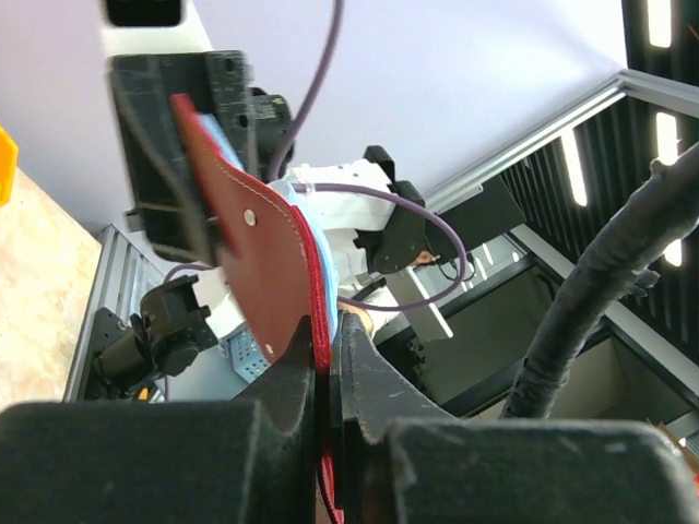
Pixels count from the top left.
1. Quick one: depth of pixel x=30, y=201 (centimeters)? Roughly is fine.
60 centimeters
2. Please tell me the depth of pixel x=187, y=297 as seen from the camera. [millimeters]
514 millimeters
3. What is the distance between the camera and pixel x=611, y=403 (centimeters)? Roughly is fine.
409 centimeters
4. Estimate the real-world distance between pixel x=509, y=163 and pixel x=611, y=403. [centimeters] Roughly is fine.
397 centimeters
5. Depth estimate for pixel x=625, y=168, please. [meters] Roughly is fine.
3.07 meters
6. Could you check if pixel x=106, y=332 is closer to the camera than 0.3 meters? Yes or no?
No
